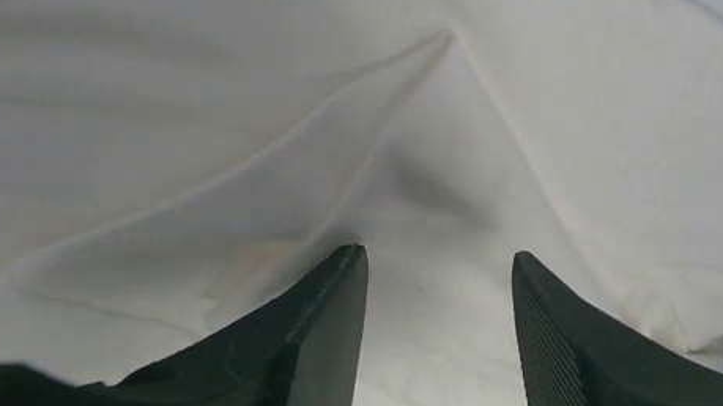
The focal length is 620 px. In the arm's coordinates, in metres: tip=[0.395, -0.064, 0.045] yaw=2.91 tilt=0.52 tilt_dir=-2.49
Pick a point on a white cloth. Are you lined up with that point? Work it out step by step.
White cloth: at (257, 36)
Going straight down, the gripper lands at: (406, 217)
Error right in the picture: about -0.032 m
Error up in the picture: about 0.052 m
Picture right, in the arm's axes = (cos(yaw), sin(yaw)) = (cos(2.91), sin(2.91)) = (-0.973, 0.230)
Picture up, in the arm's axes = (-sin(yaw), cos(yaw)) = (-0.230, -0.973)
Move = error right * picture right + error up * picture up = -0.032 * (-0.973, 0.230) + 0.052 * (-0.230, -0.973) = (0.019, -0.058) m
New position = tip + move = (0.395, -0.064) + (0.019, -0.058) = (0.414, -0.122) m
Length of the move = sqrt(0.019^2 + (-0.058)^2) = 0.061 m
Lined up (within 0.02 m)? 0.061 >= 0.02, so no
